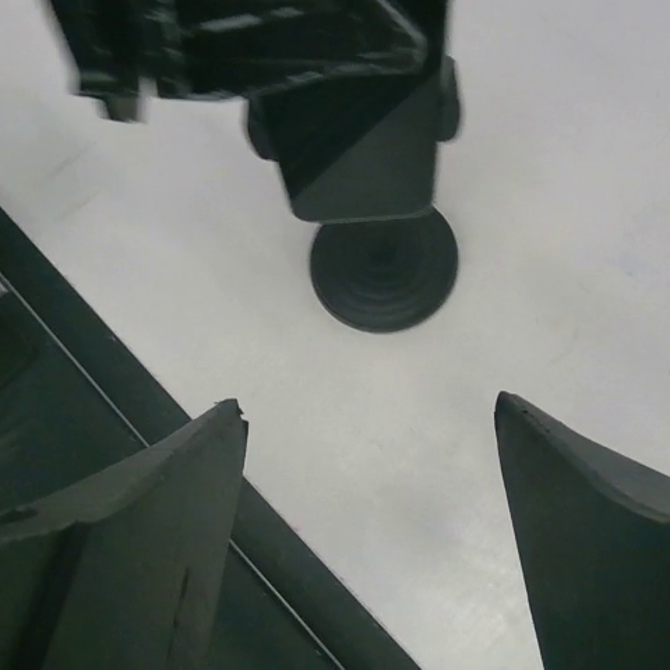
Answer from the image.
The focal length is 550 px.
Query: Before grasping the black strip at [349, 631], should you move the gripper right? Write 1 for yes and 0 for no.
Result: 0
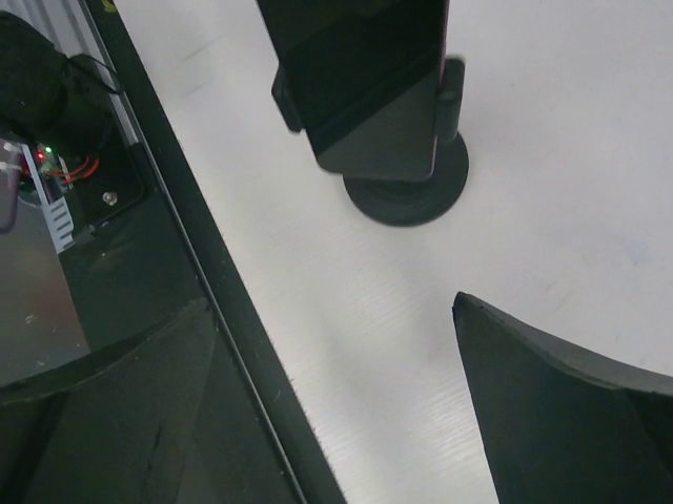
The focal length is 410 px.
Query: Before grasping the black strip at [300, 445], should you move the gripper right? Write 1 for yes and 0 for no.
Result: 0
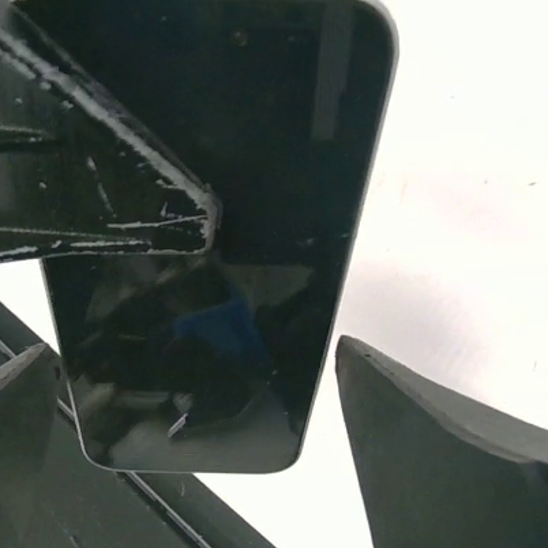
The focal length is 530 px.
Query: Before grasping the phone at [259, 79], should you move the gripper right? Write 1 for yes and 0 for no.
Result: 1
